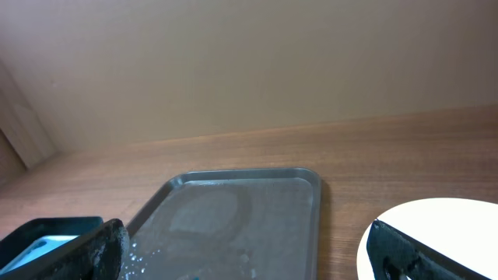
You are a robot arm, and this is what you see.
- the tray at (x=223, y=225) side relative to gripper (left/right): left
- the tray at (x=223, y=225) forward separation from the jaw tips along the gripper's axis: 21.1 cm
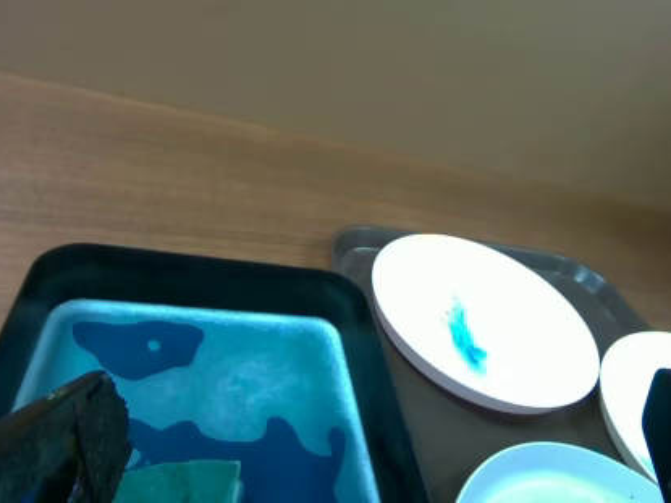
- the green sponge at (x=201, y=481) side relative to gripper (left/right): left
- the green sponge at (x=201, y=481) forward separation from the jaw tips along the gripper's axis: 8.9 cm
